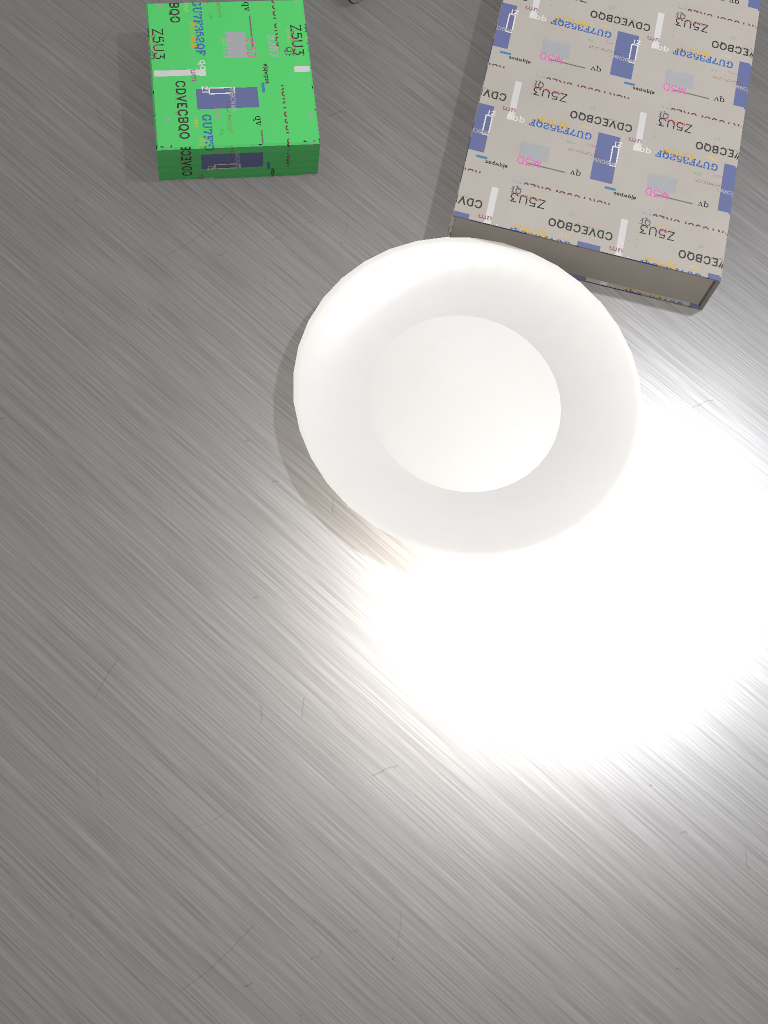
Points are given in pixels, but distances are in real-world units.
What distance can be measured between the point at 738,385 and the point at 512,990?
0.29 m

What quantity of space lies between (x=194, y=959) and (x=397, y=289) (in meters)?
0.30

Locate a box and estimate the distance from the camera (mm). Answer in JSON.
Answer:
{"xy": [232, 90], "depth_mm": 629}

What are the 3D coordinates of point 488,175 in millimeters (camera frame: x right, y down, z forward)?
(49, -157, 625)

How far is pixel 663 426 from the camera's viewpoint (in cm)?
62.0

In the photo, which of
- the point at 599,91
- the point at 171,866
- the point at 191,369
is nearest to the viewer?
the point at 171,866

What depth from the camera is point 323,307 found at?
1.986 feet

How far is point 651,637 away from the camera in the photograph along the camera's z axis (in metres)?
0.58

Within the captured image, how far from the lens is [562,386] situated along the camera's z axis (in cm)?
61.6

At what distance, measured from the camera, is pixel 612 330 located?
0.62 metres

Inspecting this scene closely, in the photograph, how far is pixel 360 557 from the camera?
583 mm

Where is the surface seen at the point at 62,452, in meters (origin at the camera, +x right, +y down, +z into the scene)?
(-0.141, -0.026, 0.586)

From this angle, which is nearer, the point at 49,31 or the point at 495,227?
the point at 495,227

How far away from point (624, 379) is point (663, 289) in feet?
0.19

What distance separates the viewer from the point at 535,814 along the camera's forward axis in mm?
552

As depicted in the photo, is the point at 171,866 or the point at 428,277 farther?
the point at 428,277

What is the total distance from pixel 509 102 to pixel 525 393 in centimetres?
14.4

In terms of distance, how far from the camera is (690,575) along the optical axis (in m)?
0.59
